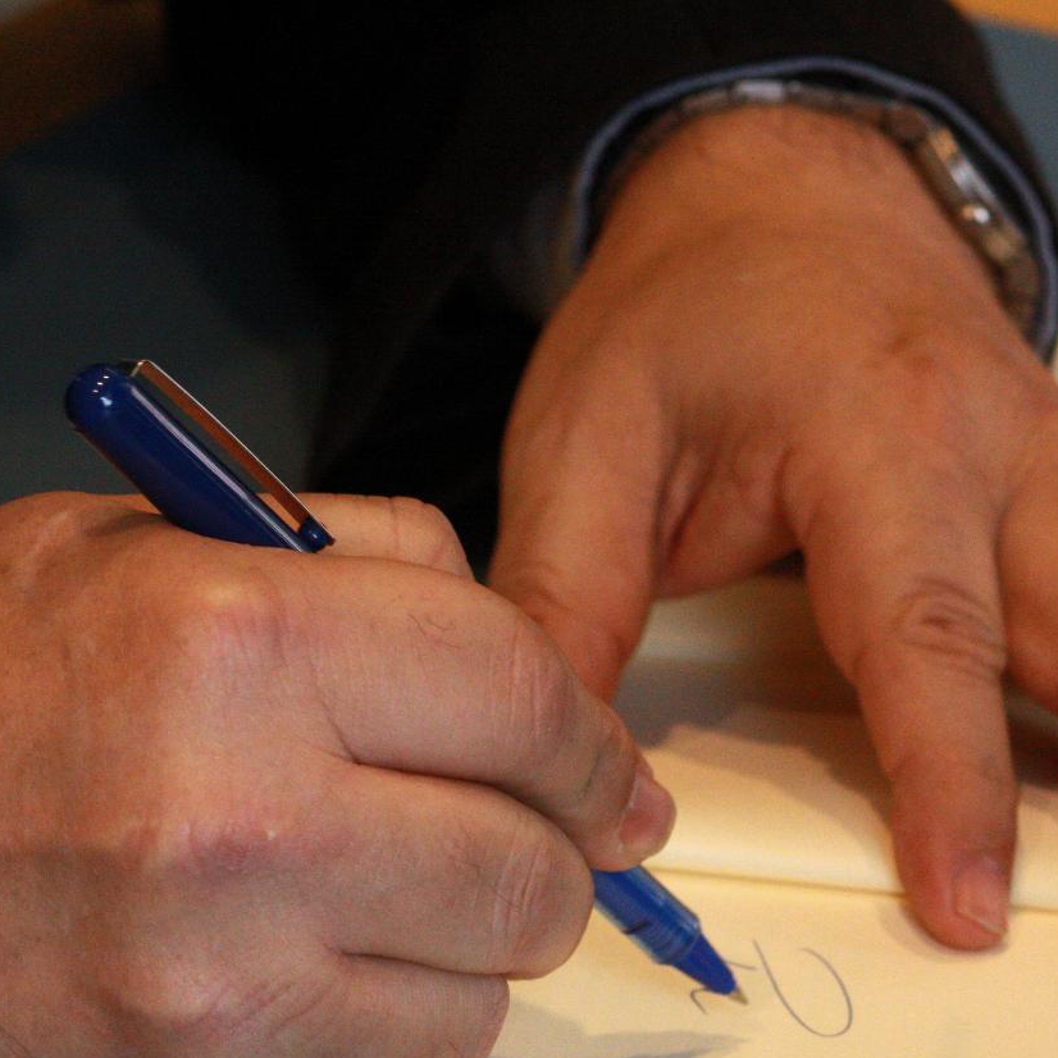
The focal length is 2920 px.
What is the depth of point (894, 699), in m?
0.414
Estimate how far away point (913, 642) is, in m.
0.417
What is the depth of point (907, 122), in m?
0.507
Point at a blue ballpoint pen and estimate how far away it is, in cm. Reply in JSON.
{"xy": [273, 515], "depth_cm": 34.6}
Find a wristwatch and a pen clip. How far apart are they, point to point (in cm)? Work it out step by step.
Wristwatch: pixel (906, 136), depth ≈ 50.8 cm
Pen clip: pixel (228, 451), depth ≈ 34.3 cm
Gap across the image ≈ 12.5 cm
Depth gap = 50.8 - 34.3 = 16.5 cm
Total distance = sqrt(gap across the image^2 + depth gap^2) = sqrt(12.5^2 + 16.5^2) = 20.7 cm
